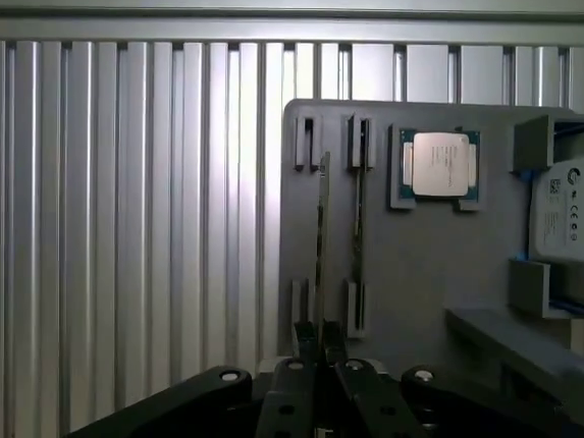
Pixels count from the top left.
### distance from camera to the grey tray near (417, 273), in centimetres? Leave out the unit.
28.1

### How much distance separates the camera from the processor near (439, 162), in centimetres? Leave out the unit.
26.6

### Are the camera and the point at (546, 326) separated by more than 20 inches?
No

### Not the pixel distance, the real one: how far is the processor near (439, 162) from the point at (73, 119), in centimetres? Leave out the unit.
25.8

